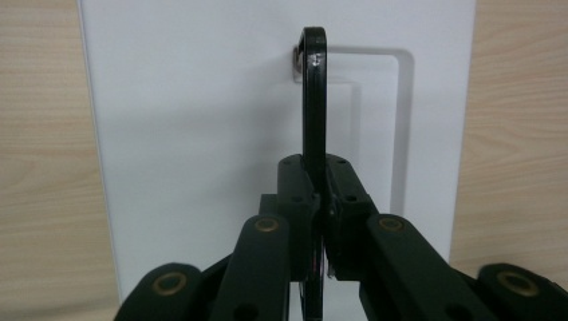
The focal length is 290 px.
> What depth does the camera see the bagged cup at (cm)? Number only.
Not in the image.
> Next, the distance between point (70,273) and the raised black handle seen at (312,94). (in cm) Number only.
30.5
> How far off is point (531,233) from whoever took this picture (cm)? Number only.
36.3
